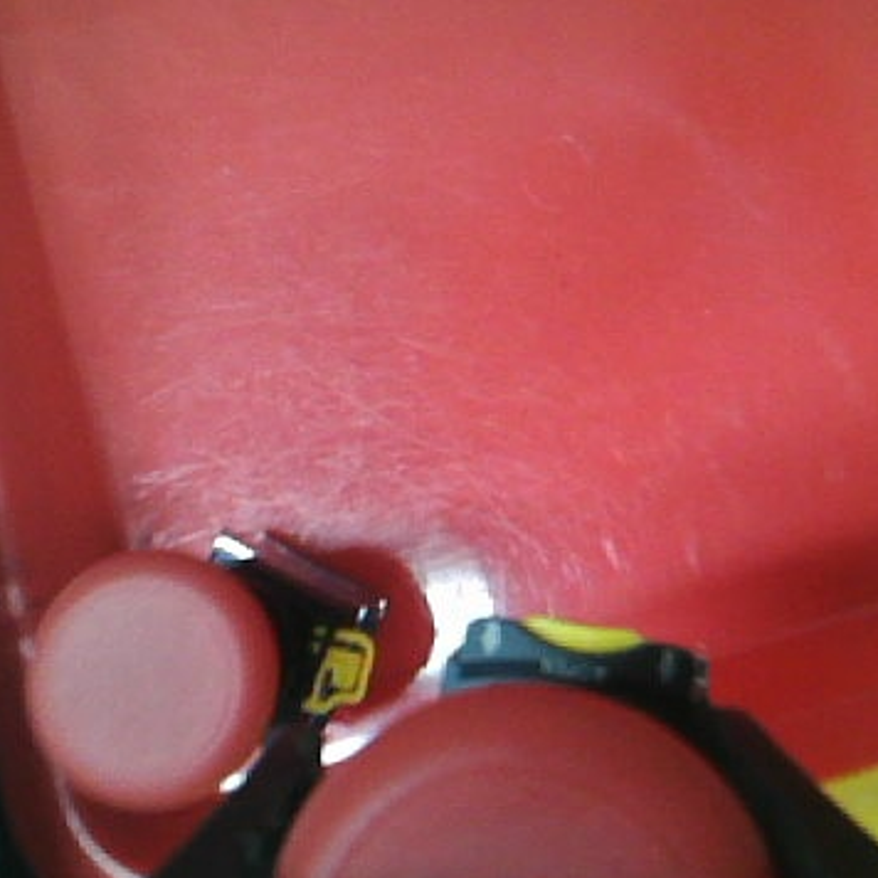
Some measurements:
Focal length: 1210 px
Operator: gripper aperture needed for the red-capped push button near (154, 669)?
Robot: 3.7 centimetres
